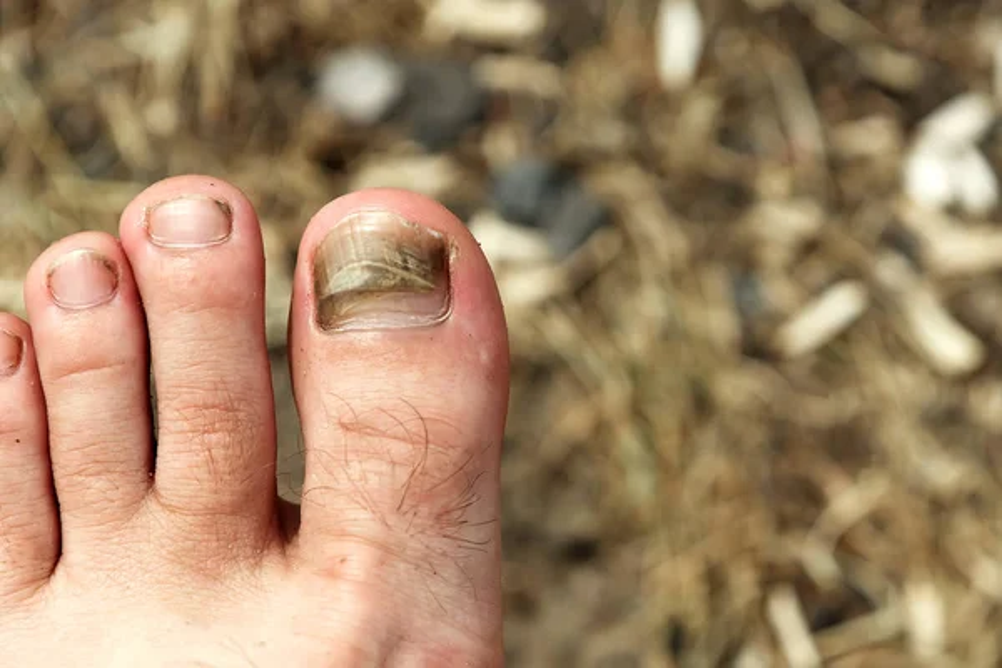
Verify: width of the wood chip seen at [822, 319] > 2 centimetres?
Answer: no
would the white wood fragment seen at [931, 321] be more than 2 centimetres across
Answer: no
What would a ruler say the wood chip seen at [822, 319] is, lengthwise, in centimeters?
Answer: 1.8 centimetres
